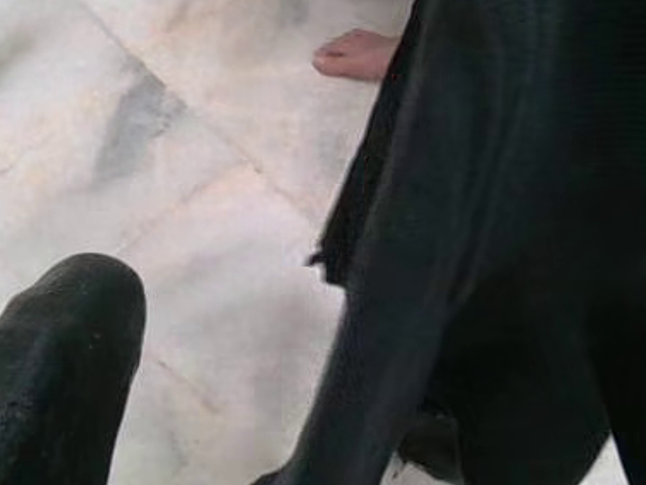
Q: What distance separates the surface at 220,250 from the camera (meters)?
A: approx. 0.82 meters
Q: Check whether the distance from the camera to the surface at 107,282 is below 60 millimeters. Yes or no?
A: no
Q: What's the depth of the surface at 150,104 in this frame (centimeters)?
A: approx. 89 centimeters
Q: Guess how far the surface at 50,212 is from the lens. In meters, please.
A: approx. 0.80 meters
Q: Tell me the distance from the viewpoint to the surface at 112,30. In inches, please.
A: approx. 36 inches
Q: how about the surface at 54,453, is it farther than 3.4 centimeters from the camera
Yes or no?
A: yes
